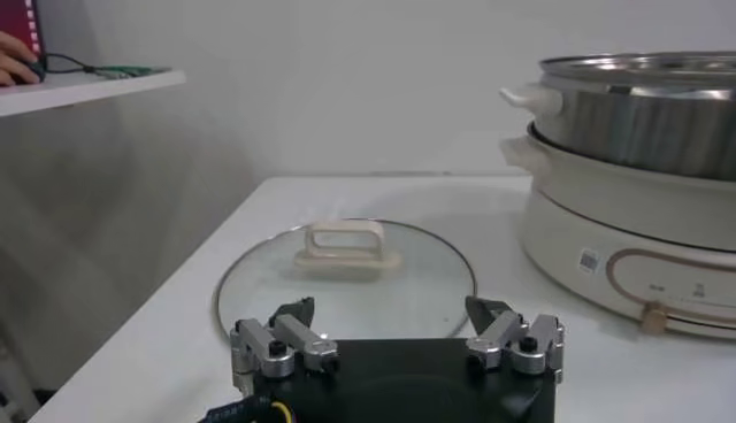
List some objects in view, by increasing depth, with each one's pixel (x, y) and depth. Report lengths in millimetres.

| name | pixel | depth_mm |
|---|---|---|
| stainless steel steamer pot | [669, 113] | 269 |
| white electric cooker | [653, 248] | 308 |
| white shelf | [58, 90] | 384 |
| glass pot lid | [366, 278] | 426 |
| green cable | [117, 71] | 504 |

